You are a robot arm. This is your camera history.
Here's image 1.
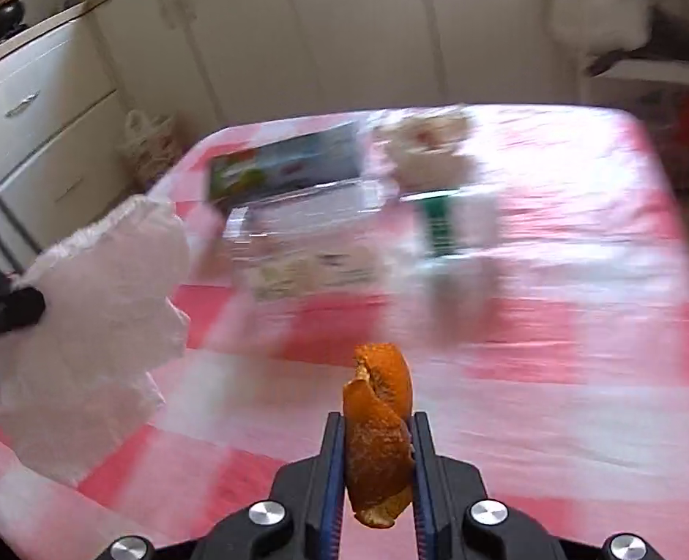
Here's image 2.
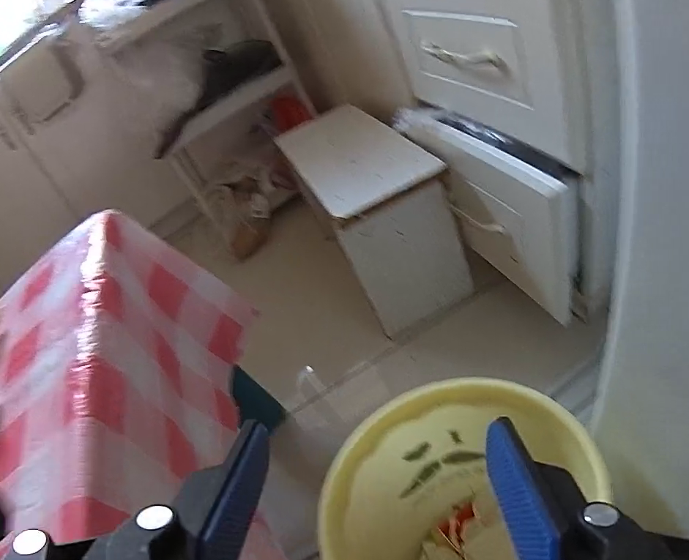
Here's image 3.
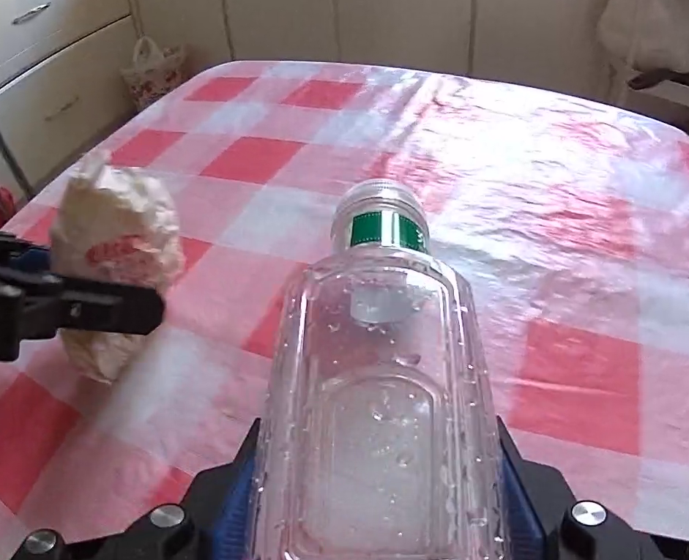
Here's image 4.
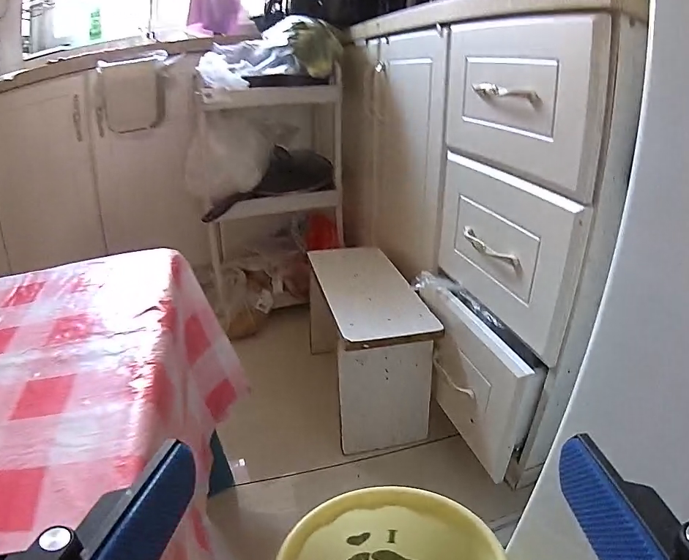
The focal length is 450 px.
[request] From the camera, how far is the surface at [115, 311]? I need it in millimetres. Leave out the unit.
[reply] 430
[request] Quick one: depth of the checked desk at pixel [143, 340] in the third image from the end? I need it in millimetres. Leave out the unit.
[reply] 365
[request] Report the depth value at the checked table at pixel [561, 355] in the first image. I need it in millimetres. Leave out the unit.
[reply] 203
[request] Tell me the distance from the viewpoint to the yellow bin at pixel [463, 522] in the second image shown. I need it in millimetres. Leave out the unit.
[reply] 457
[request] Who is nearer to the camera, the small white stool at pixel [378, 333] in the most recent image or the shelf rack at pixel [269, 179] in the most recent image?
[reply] small white stool
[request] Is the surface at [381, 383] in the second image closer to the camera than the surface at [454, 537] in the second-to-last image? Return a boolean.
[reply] false
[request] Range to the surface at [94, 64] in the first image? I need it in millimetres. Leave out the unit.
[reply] 1275
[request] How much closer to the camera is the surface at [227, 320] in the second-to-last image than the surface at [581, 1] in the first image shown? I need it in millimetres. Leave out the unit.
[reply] 468
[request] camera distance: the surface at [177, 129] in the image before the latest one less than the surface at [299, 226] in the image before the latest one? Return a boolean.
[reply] false
